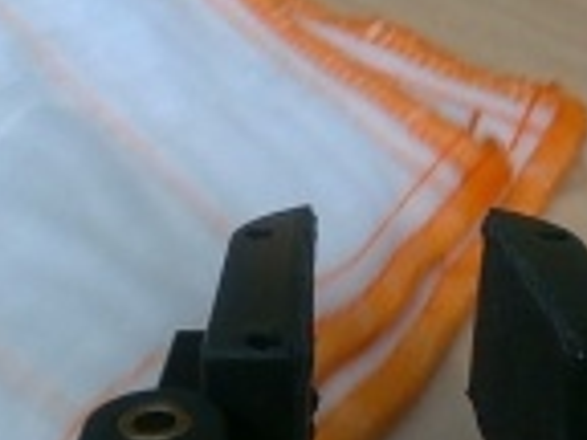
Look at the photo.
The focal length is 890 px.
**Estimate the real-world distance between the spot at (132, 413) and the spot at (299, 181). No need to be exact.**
Approximately 0.09 meters

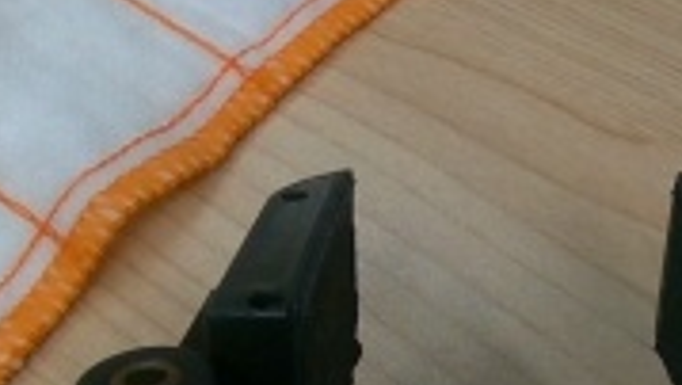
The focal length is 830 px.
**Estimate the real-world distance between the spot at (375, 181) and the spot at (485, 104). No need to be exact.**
Approximately 0.03 meters

